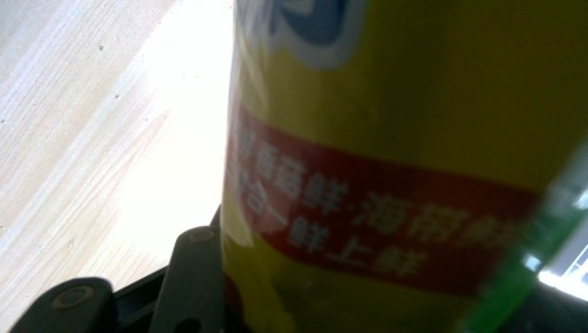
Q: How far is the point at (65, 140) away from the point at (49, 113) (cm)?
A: 2.5 centimetres
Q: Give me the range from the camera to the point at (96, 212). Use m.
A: 0.260 metres
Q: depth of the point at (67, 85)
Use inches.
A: 7.1 inches
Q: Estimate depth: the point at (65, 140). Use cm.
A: 20.3 centimetres
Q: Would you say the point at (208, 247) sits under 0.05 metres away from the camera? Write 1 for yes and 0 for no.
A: 0
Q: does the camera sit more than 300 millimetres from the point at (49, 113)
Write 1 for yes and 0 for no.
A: 0
